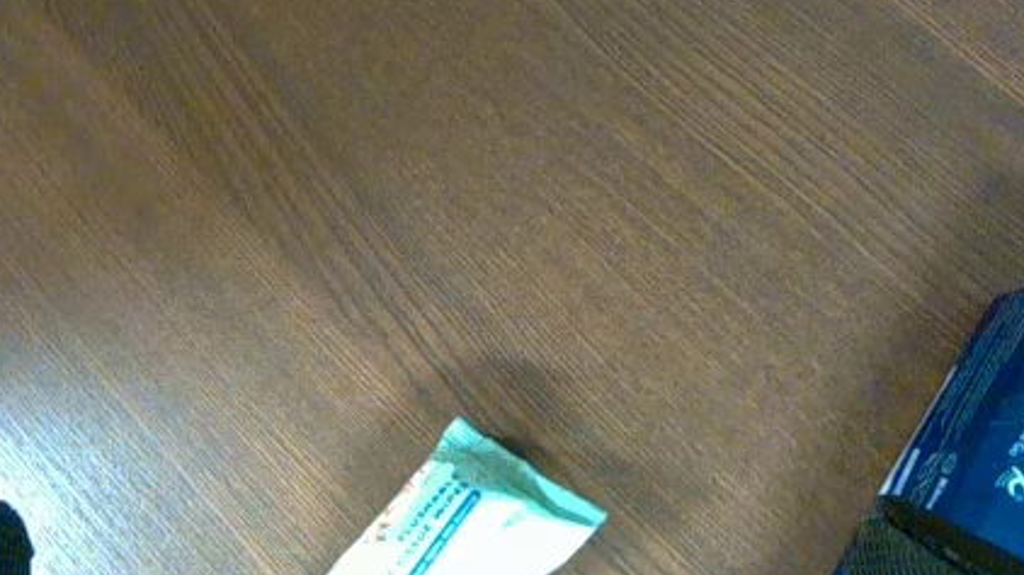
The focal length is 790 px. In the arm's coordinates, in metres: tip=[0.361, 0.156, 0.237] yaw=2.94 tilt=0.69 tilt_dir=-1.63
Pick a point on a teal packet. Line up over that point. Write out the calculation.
Teal packet: at (481, 527)
Spot straight below the gripper: (527, 480)
Error right in the picture ≈ -0.016 m
Error up in the picture ≈ -0.017 m
Picture right, in the arm's axes = (cos(yaw), sin(yaw)) = (cos(2.94), sin(2.94)) = (-0.980, 0.200)
Picture up, in the arm's axes = (-sin(yaw), cos(yaw)) = (-0.200, -0.980)
Move = error right × picture right + error up × picture up = -0.016 × (-0.980, 0.200) + (-0.017) × (-0.200, -0.980) = (0.019, 0.013) m
Goal = tip + move = (0.361, 0.156) + (0.019, 0.013) = (0.380, 0.169) m
Length of the move = √(0.019² + 0.013²) = 0.023 m
Lined up before moving (within 0.02 m)? 0.023 ≥ 0.02, so no
